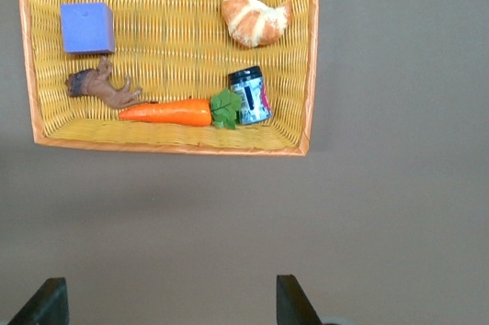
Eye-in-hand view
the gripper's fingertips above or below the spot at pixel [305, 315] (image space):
Above
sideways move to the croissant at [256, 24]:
Right by 9.6 centimetres
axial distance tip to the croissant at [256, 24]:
34.4 centimetres
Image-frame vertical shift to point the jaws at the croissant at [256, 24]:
Up
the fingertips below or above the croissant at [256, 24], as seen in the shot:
Below
